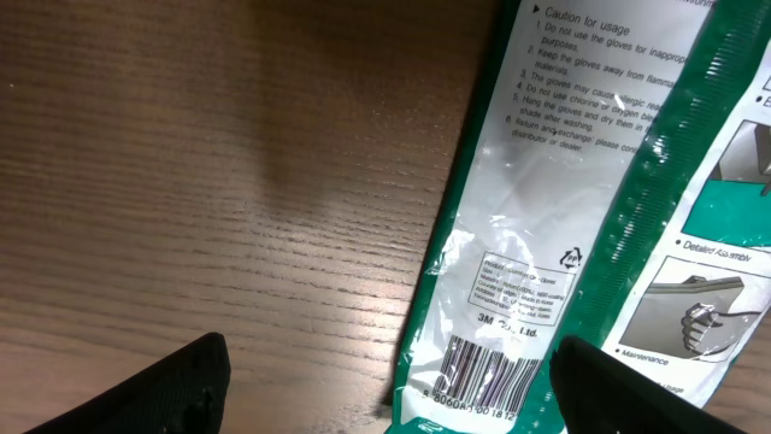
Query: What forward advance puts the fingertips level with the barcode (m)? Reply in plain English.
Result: Something like 0.04 meters.
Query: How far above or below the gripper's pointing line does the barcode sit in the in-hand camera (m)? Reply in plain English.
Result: 0.05 meters down in the wrist view.
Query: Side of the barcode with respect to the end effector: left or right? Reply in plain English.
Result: That's right.
